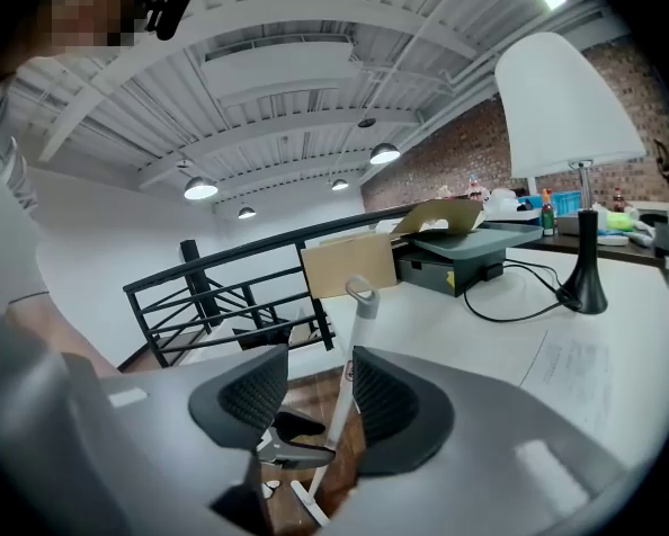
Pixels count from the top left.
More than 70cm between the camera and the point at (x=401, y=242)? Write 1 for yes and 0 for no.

0

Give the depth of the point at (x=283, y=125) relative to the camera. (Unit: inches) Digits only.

83.0

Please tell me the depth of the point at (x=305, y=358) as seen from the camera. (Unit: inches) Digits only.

44.5

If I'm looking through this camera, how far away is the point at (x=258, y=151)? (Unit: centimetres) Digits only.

292.8

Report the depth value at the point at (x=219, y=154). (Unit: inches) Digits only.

97.5

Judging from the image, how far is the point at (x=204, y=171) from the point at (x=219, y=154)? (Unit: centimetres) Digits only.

70.9

